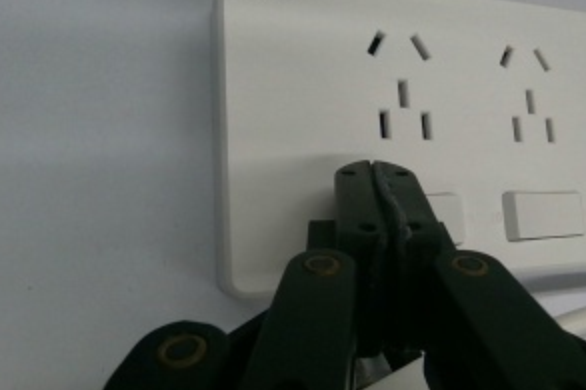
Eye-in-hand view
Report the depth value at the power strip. The distance between the lens and the power strip is 14.0 centimetres.
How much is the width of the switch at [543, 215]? A grasp on the switch at [543, 215] requires a jaw opening of about 1.4 centimetres.
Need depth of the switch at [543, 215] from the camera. The switch at [543, 215] sits 13.0 centimetres from the camera.
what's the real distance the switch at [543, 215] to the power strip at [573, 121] The distance from the switch at [543, 215] to the power strip at [573, 121] is 3.5 centimetres.
